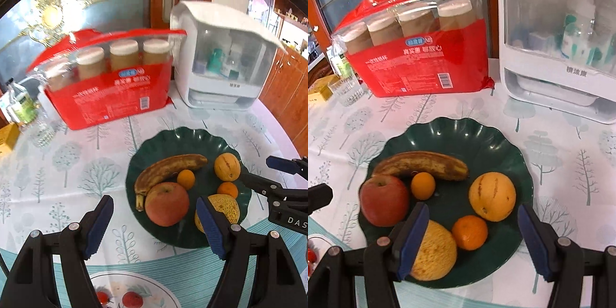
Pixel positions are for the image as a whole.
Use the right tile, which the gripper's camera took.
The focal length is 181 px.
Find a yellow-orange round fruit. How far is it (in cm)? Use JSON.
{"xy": [492, 195], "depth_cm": 17.8}
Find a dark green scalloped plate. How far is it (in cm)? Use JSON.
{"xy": [460, 132], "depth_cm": 26.7}
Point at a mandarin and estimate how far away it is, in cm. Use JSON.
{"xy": [470, 232], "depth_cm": 17.5}
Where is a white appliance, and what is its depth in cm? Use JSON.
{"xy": [573, 38], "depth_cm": 18.5}
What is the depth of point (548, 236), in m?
0.080
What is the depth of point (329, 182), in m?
0.266
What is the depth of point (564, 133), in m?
0.273
